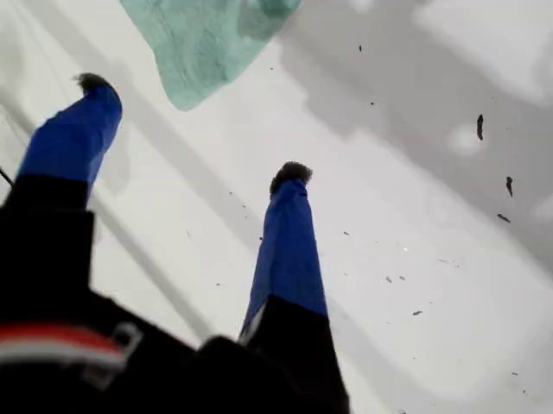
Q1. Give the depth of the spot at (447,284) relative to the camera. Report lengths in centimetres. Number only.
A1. 22.6

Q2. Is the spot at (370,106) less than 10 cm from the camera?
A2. no

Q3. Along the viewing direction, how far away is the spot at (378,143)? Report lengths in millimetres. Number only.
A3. 211

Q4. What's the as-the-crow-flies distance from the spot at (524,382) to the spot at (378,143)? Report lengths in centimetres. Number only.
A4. 15.0

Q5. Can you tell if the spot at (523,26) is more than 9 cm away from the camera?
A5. yes

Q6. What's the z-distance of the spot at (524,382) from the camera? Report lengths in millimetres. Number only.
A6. 227

